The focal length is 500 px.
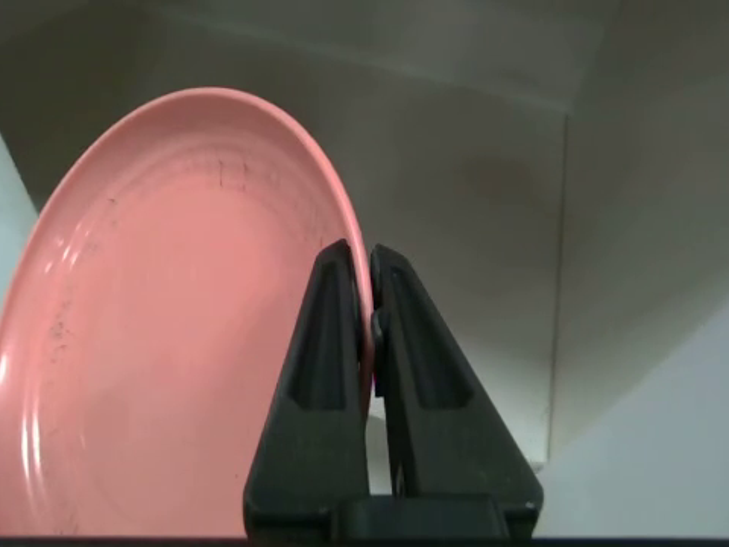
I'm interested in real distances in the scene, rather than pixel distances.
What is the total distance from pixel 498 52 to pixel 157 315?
1.850 feet

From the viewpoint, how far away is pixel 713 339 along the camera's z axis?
0.201 metres

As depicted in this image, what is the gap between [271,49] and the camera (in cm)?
63.7

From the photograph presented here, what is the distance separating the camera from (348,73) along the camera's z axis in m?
0.616

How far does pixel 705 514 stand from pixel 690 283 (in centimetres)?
9.7

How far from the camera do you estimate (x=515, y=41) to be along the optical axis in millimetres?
586

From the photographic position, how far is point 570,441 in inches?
12.14

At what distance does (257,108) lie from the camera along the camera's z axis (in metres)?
0.136

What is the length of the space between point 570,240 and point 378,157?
8.05 inches

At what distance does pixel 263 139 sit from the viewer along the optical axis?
0.144m

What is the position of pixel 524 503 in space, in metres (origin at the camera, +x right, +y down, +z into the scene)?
(0.021, 0.030, 0.067)

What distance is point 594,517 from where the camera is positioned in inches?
10.04

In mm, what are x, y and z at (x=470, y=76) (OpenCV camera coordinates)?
(127, -241, 619)

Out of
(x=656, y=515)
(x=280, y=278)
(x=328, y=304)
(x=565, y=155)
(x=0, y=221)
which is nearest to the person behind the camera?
(x=328, y=304)

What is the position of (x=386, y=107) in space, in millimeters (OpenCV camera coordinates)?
(24, -194, 582)

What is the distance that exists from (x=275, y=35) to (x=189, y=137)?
56.6 cm

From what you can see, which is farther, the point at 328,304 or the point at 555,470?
the point at 555,470

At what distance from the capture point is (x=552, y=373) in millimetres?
376

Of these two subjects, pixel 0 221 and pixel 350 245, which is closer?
pixel 350 245

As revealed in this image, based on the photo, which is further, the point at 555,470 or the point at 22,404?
the point at 555,470

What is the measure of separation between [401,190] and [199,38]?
1.219 ft

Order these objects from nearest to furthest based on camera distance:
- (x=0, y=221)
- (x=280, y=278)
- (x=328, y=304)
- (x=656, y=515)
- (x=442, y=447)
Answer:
(x=442, y=447), (x=328, y=304), (x=280, y=278), (x=656, y=515), (x=0, y=221)

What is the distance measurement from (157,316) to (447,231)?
0.335m
